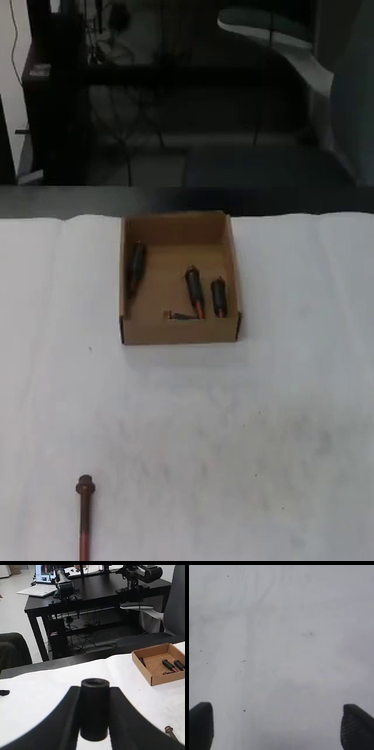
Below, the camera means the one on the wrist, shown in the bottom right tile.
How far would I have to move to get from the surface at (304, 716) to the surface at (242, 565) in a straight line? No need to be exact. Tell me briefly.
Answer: Around 22 cm, point to point.
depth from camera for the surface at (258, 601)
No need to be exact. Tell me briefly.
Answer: The depth is 27 cm.
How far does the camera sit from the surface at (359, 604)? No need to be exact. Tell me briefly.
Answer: 24 cm from the camera.
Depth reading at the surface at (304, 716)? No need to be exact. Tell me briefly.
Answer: Maybe 18 cm.
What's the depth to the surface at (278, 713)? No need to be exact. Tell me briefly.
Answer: 19 cm.
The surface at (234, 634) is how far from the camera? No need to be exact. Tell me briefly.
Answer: Somewhere near 24 cm.
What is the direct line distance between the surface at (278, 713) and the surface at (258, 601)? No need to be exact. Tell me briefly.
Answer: It comes to 14 cm.
